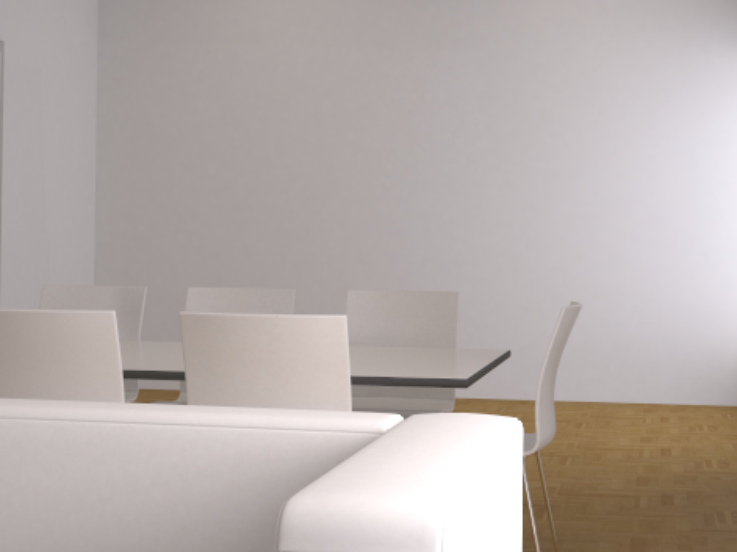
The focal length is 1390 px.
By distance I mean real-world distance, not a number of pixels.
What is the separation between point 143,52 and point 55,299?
4.89 m

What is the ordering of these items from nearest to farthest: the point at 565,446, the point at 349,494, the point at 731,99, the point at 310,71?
1. the point at 349,494
2. the point at 565,446
3. the point at 731,99
4. the point at 310,71

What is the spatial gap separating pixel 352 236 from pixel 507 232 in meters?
1.16

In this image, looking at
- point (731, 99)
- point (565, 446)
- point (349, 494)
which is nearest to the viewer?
point (349, 494)

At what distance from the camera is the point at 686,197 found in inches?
387

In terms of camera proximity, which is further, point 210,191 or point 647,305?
point 210,191

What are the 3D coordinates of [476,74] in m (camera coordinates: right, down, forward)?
(0.79, -1.48, 10.12)

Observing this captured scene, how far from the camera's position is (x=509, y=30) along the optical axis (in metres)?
10.1

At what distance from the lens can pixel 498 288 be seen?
10.1 metres

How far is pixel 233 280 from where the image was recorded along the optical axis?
10.5 m

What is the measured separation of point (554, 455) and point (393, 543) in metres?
6.12

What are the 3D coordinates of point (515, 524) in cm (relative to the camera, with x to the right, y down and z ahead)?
(22, 37, 207)

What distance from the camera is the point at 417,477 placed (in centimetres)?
158

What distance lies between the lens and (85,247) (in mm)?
10590

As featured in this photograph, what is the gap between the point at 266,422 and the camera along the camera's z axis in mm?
2126

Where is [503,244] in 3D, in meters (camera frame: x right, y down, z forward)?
(0.99, -0.23, 10.11)

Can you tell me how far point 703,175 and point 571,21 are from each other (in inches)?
57.9

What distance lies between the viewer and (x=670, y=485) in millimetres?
6508

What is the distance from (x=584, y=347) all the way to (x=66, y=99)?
4183 mm

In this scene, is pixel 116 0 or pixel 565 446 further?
pixel 116 0

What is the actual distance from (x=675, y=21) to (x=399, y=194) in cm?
236

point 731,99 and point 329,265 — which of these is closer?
point 731,99

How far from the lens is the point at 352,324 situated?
5.81 meters
